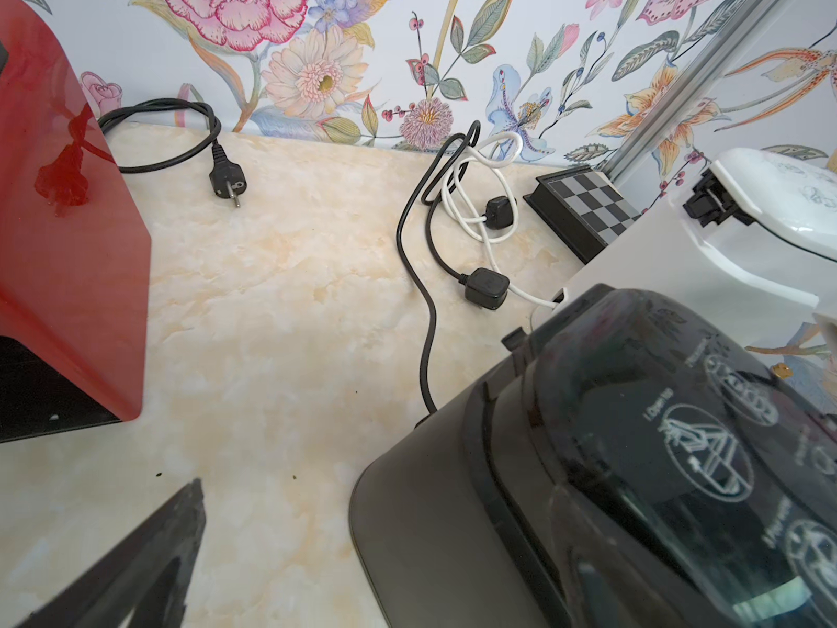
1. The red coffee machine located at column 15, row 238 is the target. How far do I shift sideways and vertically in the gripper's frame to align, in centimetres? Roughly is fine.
It's 16 cm left and 4 cm up in the gripper's frame.
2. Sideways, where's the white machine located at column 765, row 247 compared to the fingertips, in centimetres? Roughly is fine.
That's 27 cm right.
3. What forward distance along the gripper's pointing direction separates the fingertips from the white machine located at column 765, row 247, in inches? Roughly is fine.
That'd be 7 in.
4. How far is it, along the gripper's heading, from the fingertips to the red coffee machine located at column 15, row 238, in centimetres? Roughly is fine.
Roughly 9 cm.
